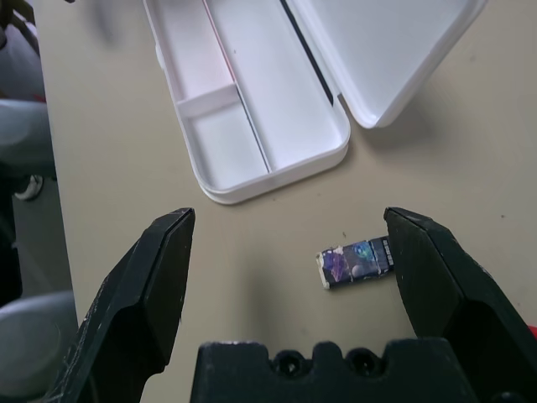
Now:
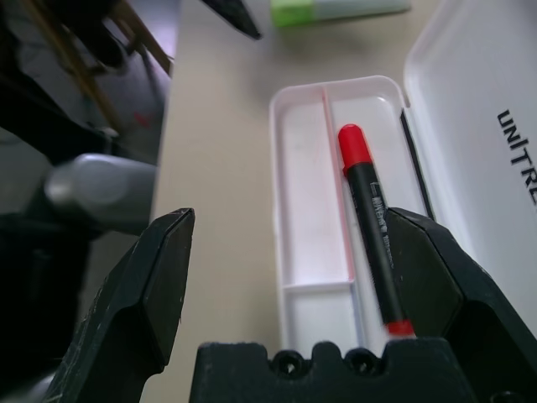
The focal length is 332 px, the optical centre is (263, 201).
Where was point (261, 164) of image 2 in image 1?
[139, 23]
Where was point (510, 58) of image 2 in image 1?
out of view
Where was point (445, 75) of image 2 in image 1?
out of view
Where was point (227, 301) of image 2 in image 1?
[134, 137]
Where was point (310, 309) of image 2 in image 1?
[206, 117]
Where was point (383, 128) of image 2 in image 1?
out of view
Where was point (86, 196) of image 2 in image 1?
out of view
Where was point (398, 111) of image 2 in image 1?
out of view
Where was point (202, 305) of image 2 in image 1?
[111, 148]
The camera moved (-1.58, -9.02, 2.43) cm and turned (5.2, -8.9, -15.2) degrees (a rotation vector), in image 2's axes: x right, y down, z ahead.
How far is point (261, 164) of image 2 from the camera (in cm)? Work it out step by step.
In image 1: (139, 23)
Lens distortion: small
With the camera's turn undone = (139, 23) rotated by (-5.2, 8.9, 15.2) degrees = (241, 48)
Shift in y = 48 − 164 = -116 px
Pixels from centre = 48 − 201 = -153 px
Depth = (focal length × move down − pixels from centre × move ahead) / shift = (332 × (-9.02) − (-153) × 2.43) / (-116) = (-2994.64 − (-371.79)) / (-116) = -2622.85 / (-116) = 22.6 cm
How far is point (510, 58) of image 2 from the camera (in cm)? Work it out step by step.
In image 1: out of view, so can't triangulate
Depth by eye ≈ 14.2 cm
